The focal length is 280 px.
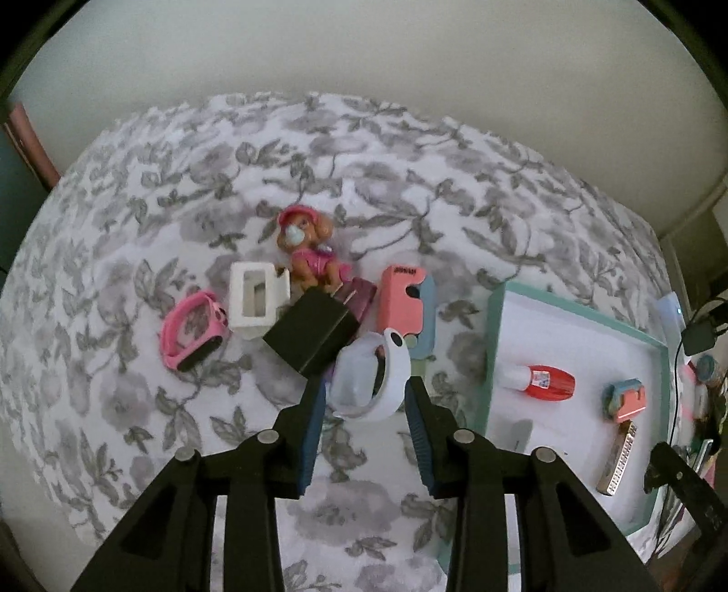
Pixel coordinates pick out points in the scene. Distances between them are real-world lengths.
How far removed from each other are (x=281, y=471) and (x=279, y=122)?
38.9cm

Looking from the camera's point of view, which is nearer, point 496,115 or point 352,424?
point 352,424

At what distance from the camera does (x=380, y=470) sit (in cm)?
17.4

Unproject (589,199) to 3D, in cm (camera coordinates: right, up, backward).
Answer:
(34.7, 17.3, -29.7)

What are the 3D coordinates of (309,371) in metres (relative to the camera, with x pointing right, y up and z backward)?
(-0.033, -0.036, -0.167)

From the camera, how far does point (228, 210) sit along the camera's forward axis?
23.3cm

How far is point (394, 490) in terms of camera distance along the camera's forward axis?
0.553ft

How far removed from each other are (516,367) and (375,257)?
0.144 metres

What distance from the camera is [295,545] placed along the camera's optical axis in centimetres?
14.7

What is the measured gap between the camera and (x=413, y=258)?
23.2 cm

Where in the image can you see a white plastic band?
(385, 378)

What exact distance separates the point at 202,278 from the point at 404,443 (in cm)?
21.3

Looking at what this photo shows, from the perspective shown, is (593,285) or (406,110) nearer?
(593,285)

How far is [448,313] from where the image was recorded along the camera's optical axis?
0.218 m

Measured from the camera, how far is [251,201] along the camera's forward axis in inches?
9.31

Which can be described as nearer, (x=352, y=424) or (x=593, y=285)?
(x=352, y=424)

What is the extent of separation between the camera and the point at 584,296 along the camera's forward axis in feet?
0.770

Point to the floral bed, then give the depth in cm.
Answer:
(182, 182), 25.7 cm

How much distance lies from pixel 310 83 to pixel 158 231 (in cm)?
33.9
